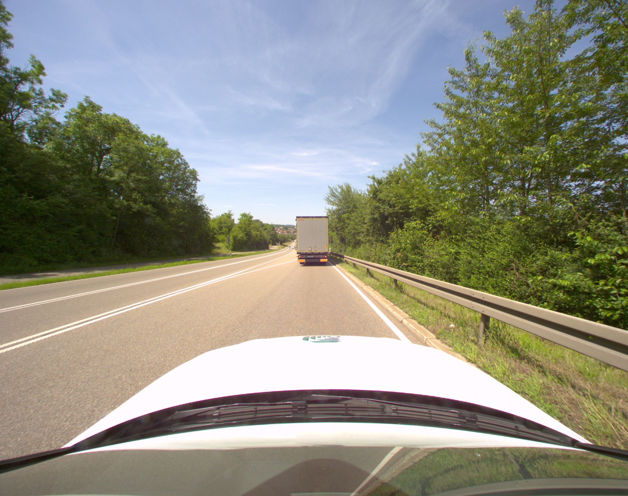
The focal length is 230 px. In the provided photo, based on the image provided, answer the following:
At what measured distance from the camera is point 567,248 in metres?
4.99

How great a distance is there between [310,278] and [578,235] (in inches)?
350

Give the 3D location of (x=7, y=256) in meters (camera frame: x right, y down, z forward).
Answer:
(-20.17, 0.63, 15.22)

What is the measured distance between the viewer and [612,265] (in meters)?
3.66

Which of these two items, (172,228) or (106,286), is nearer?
(106,286)

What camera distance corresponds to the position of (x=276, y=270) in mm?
15467

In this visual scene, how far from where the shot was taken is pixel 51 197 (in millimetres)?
18758

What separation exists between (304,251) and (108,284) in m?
11.7

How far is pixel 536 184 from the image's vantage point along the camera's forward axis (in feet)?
20.1

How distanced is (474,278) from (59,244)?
26981 millimetres

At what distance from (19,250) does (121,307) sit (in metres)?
18.1

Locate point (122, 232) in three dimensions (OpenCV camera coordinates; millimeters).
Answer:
(-21054, -1521, 25319)

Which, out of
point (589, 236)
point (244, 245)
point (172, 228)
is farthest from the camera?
point (244, 245)

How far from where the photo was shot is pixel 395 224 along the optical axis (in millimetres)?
14899

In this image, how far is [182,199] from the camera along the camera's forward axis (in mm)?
40765

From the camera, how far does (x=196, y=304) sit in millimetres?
6355

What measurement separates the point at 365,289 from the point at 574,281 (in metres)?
5.03

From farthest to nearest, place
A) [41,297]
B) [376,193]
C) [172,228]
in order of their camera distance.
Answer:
1. [172,228]
2. [376,193]
3. [41,297]

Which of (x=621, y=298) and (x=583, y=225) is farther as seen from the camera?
(x=583, y=225)

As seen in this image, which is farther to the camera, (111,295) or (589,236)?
(111,295)

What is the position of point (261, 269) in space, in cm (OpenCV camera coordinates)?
(-395, 157, 1621)

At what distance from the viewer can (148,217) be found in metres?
26.5

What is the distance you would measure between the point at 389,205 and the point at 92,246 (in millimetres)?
26288
